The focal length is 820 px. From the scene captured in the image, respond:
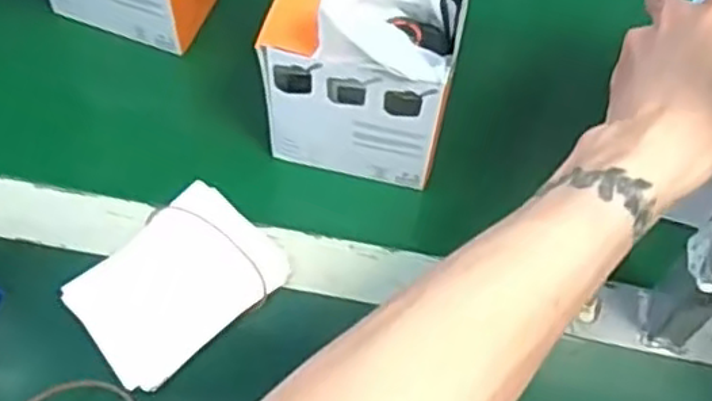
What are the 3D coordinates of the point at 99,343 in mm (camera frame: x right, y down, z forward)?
(-136, 76, 446)

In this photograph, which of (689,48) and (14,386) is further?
(14,386)

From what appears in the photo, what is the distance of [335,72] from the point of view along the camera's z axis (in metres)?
0.44

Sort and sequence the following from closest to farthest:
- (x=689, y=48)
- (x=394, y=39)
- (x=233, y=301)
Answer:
(x=689, y=48) → (x=394, y=39) → (x=233, y=301)

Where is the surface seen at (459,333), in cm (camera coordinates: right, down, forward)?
(3.4, 4.4, 27.2)

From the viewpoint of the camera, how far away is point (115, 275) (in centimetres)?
46.2

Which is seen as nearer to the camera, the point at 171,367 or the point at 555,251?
the point at 555,251

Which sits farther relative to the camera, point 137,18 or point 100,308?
point 137,18

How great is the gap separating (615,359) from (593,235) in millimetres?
192

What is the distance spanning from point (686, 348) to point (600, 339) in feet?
0.16

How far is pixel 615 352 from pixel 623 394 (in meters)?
0.02

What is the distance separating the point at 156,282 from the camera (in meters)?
0.46

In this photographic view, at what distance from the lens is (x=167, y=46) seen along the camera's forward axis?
55.6cm

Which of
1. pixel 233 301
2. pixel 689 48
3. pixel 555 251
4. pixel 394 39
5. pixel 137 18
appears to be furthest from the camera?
pixel 137 18

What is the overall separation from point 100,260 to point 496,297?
0.882 feet

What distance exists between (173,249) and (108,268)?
0.04m

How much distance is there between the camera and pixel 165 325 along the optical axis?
45.4 centimetres

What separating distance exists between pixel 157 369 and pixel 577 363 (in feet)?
0.76

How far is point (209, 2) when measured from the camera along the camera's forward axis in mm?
566

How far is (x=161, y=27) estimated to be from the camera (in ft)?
1.79

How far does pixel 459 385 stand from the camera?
0.27m

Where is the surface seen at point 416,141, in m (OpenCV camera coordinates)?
(0.035, -0.034, 0.472)

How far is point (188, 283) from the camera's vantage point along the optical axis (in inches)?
18.22
